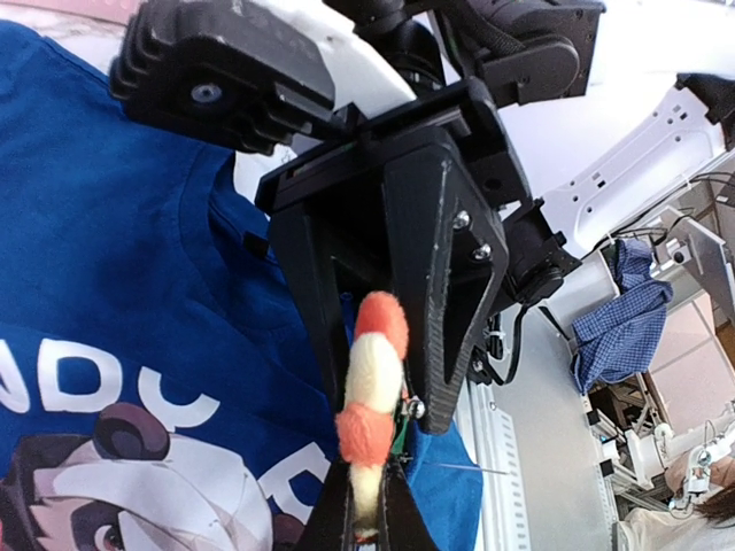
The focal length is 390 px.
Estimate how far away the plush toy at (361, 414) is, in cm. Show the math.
True span ≈ 1.1 cm
Opposite edges: (342, 411), (393, 420)
Span in the image = √((393 - 342)² + (420 - 411)²) = 52 px
Distance from the camera = focal length · true span / span in the image = 390 · 1.1 / 52 = 8.3 cm
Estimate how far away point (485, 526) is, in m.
0.267
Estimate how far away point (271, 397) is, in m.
0.180
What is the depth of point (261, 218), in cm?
22.8
